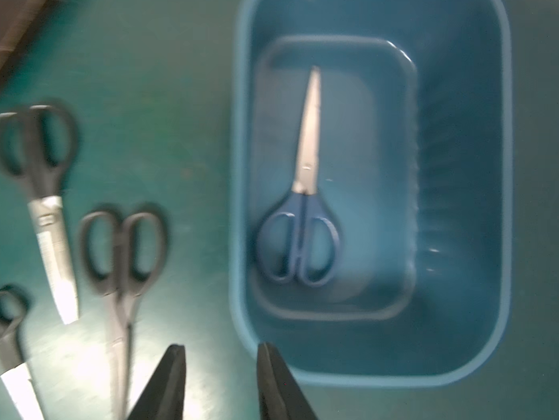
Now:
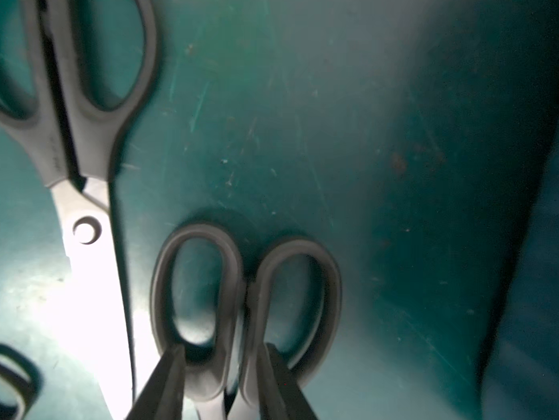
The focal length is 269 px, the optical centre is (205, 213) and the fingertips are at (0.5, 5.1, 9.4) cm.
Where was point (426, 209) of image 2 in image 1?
[204, 191]
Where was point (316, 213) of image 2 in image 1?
[153, 199]
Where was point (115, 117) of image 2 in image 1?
[58, 169]
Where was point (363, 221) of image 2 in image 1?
[175, 200]
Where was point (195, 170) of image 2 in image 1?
[97, 187]
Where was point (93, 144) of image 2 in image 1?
[50, 181]
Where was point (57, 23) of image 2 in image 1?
[32, 136]
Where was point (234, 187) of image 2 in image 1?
[114, 193]
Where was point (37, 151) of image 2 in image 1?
[25, 187]
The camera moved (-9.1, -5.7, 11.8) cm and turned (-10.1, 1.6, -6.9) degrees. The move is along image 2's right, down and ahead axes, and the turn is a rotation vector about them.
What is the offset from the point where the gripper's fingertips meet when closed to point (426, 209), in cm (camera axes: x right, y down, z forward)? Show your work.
In image 1: (204, 191)
Lens distortion: small
With the camera's turn undone = (204, 191) rotated by (10.1, -1.6, 6.9) degrees = (202, 142)
Shift in x = 202 - 426 = -224 px
Pixels from centre = 202 - 205 = -3 px
Depth = (focal length * move right - pixels from centre * move ahead) / shift = (269 * (-9.1) - (-3) * 11.8) / (-224) = (-2447.9 - (-35.4)) / (-224) = -2412.5 / (-224) = 10.8 cm
Right of the camera = (x - centre x) * depth / focal length = (426 - 205) * 10.8 / 269 = 8.9 cm
Down from the camera = (y - centre y) * depth / focal length = (209 - 213) * 10.8 / 269 = -0.2 cm
Offset = (right, down, depth) - fingertips = (8.9, -0.2, 10.8) - (0.5, 5.1, 9.4) = (8.4, -5.3, 1.4) cm
Between the fingers? no
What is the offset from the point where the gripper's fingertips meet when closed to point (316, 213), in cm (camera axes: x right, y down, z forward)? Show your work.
In image 1: (153, 199)
Lens distortion: small
With the camera's turn undone = (153, 199) rotated by (10.1, -1.6, 6.9) degrees = (149, 143)
Shift in x = 149 - 316 = -167 px
Pixels from centre = 149 - 205 = -56 px
Depth = (focal length * move right - pixels from centre * move ahead) / shift = (269 * (-9.1) - (-56) * 11.8) / (-167) = (-2447.9 - (-660.8)) / (-167) = -1787.1 / (-167) = 10.7 cm
Right of the camera = (x - centre x) * depth / focal length = (316 - 205) * 10.7 / 269 = 4.4 cm
Down from the camera = (y - centre y) * depth / focal length = (213 - 213) * 10.7 / 269 = 0.0 cm
Offset = (right, down, depth) - fingertips = (4.4, 0.0, 10.7) - (0.5, 5.1, 9.4) = (3.9, -5.1, 1.3) cm
Between the fingers? no
